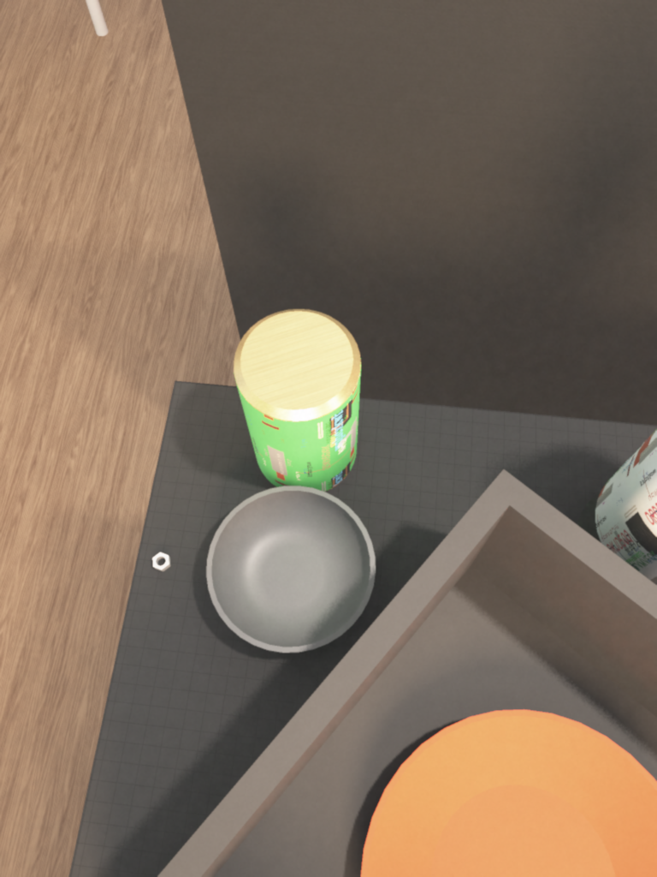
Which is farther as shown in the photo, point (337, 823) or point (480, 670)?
point (480, 670)

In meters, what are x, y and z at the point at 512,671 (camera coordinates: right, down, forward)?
(0.107, 0.135, 0.442)

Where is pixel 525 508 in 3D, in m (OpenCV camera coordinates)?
(0.093, 0.033, 0.359)

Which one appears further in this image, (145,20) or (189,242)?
(145,20)

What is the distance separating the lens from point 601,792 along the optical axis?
406 mm

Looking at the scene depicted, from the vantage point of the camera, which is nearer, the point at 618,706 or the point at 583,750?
the point at 583,750

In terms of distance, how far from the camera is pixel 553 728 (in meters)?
0.409

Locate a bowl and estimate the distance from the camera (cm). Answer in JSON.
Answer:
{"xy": [291, 569], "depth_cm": 46.8}

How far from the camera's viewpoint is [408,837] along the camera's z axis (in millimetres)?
398

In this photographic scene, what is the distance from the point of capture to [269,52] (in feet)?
1.572

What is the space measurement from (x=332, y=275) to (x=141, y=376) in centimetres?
83.9

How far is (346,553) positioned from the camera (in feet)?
1.531

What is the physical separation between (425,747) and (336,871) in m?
0.080

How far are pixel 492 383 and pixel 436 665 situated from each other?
457 millimetres

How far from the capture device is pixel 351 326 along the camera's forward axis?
2.510ft

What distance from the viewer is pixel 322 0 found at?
1.452 ft

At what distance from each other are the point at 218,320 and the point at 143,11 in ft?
2.966

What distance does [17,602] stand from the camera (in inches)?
50.37
